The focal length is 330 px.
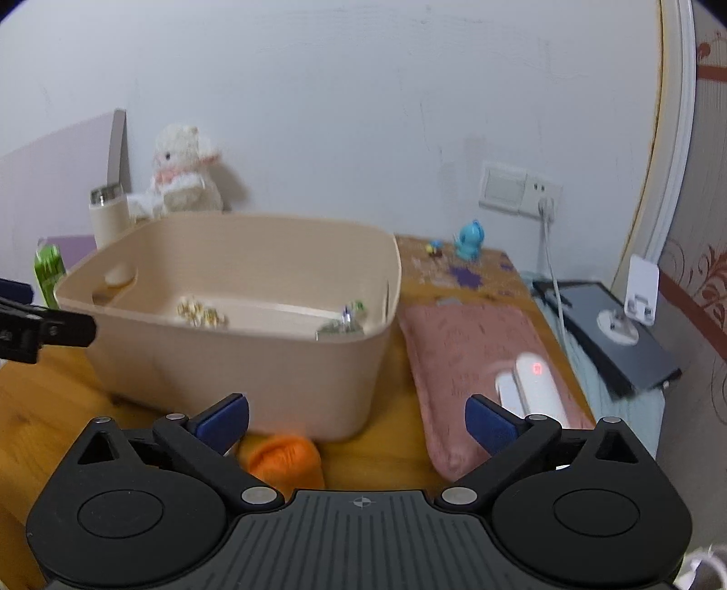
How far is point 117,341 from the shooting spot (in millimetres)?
202

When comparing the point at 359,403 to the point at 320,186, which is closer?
the point at 359,403

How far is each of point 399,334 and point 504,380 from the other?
16.1 centimetres

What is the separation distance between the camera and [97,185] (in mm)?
543

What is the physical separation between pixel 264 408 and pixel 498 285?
1.397 ft

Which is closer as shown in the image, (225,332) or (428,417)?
(225,332)

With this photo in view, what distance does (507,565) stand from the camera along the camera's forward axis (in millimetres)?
39

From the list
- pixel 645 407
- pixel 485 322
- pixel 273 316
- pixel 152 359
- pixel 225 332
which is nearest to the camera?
pixel 225 332

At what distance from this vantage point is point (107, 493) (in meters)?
0.047

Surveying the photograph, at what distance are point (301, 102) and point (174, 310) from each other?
1.414ft

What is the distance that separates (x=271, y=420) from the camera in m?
0.238

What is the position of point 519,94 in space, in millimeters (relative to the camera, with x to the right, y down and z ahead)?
(285, -419, 480)

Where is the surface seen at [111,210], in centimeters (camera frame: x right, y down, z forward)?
(-35.7, -15.6, 36.7)

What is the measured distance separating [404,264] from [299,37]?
0.468 m

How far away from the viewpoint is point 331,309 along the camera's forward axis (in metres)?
0.396

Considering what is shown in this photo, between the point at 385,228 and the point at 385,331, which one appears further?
the point at 385,228

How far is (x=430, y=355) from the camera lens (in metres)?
0.310

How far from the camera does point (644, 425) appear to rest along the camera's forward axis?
0.417 metres

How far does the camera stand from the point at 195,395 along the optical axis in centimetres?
23.0

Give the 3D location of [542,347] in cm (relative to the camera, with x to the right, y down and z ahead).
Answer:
(18.0, 2.7, 31.4)

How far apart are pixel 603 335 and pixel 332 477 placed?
0.525 m

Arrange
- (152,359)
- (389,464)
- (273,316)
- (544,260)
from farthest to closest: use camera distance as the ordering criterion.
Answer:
(544,260) → (273,316) → (389,464) → (152,359)

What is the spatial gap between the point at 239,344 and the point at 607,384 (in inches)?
21.33
